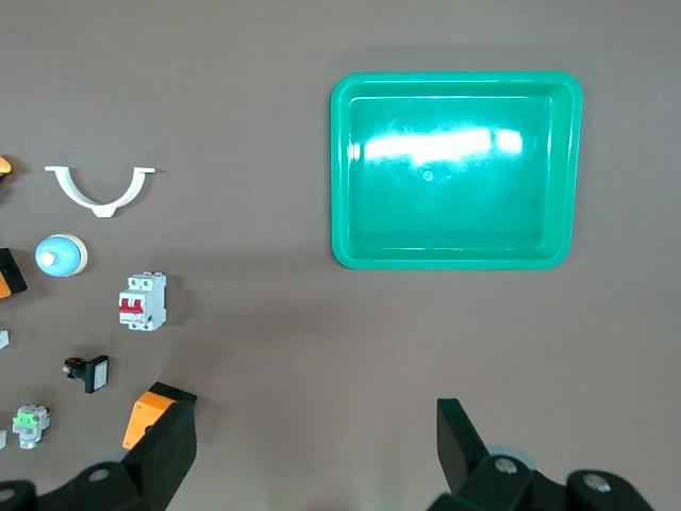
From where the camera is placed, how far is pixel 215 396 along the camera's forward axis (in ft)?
2.135

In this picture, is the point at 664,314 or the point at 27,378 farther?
the point at 27,378

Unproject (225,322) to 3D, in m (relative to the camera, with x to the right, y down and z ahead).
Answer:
(-0.181, 0.099, 0.631)

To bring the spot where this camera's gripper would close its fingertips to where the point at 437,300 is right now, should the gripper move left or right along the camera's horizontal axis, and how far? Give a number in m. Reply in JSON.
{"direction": "right", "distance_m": 0.152}

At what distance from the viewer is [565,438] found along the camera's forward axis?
25.22 inches

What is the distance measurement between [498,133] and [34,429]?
32.60 inches

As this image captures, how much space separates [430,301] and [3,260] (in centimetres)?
63.4

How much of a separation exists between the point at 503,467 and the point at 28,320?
76.1 centimetres

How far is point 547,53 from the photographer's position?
55.4cm

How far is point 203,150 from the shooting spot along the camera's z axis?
1.940 feet

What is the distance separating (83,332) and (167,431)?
2.063 feet

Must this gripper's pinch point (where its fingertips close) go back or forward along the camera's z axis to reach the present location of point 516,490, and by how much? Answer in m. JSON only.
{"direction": "back", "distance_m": 0.069}

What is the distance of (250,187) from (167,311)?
0.758ft

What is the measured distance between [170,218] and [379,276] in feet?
1.051

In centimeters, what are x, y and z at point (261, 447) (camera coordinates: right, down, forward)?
(-13.2, 30.8, 66.2)

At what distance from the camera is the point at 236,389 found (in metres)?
0.648

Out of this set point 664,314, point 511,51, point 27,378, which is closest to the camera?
point 511,51

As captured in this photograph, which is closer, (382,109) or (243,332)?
(382,109)

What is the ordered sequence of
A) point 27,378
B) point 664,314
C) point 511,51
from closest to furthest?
point 511,51 < point 664,314 < point 27,378

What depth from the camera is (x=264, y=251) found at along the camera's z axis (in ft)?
2.005

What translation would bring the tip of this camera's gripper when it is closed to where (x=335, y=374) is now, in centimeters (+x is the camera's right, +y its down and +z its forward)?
(-0.1, 12.1, 47.3)

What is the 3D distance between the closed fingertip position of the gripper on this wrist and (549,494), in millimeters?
89

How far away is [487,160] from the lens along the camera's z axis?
22.72 inches

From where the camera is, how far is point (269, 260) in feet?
2.011

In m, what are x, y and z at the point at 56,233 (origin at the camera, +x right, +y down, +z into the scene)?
(-0.433, -0.036, 0.617)

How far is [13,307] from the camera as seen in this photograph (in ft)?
2.093

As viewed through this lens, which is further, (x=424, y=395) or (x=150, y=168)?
(x=424, y=395)
